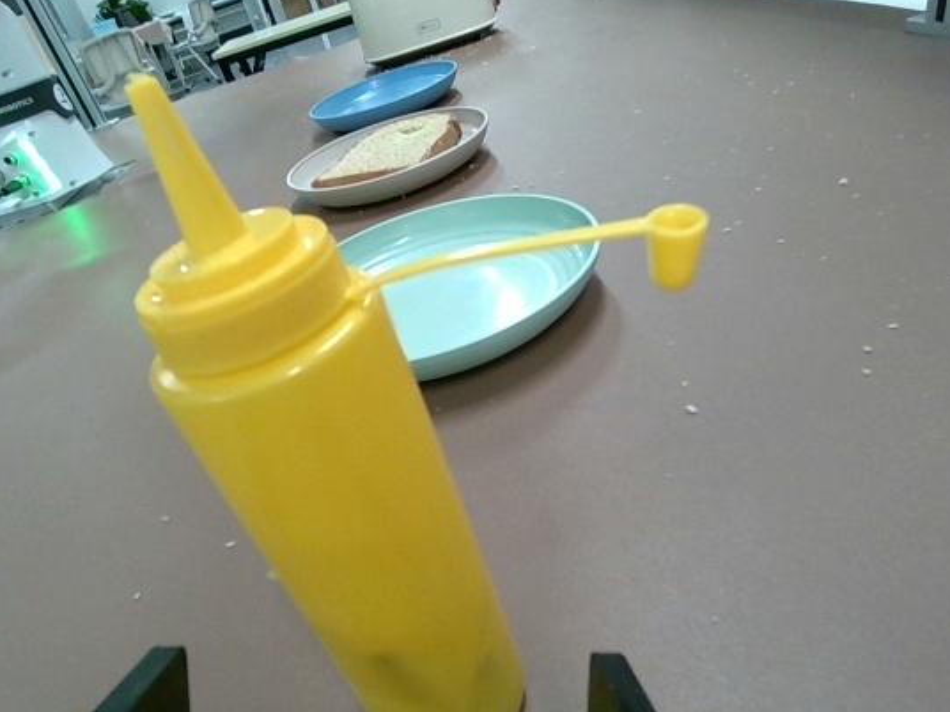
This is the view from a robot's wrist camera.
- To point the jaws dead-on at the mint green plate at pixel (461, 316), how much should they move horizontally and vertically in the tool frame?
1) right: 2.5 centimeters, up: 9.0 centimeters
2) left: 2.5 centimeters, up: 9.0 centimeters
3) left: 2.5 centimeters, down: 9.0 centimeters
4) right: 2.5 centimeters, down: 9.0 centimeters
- 1
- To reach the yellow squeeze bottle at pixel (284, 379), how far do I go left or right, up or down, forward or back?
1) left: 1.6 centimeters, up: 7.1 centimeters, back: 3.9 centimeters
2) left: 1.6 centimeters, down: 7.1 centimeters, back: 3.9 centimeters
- 1
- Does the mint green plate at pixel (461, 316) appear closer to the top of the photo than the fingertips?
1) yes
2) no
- 1
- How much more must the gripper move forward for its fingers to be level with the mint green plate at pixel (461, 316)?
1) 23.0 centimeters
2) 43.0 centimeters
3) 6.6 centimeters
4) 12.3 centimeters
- 1
